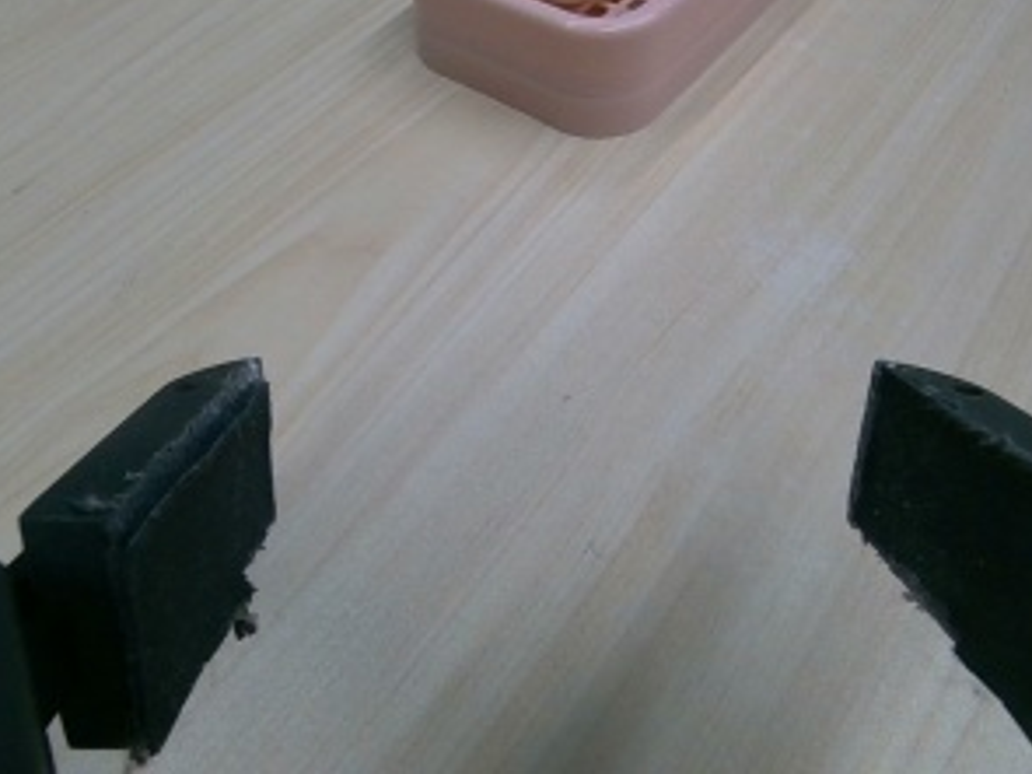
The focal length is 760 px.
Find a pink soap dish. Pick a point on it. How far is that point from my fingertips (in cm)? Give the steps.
Where the fingertips would meet: pixel (565, 397), depth ≈ 11.2 cm
Pink soap dish: pixel (592, 64), depth ≈ 20.3 cm
Forward = object depth − fingertip depth = 20.3 − 11.2 = 9.1 cm
Right of the fingertips ≈ 1.6 cm
Down from the fingertips ≈ -8.4 cm
Distance = √(forward² + right² + down²) = √(9.1² + 1.6² + (-8.4)²) = 12.5 cm
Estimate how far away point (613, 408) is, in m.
0.172
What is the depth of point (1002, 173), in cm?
20.3
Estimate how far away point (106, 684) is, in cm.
6.5
